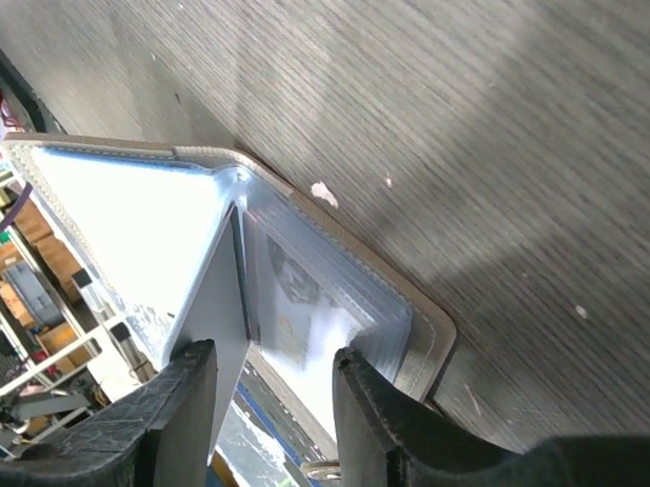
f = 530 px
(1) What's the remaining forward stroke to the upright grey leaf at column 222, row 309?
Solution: about 2.2 centimetres
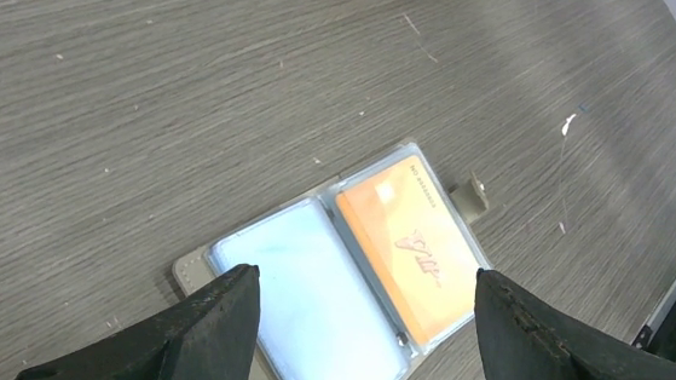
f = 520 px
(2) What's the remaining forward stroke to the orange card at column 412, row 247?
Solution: about 7.7 centimetres
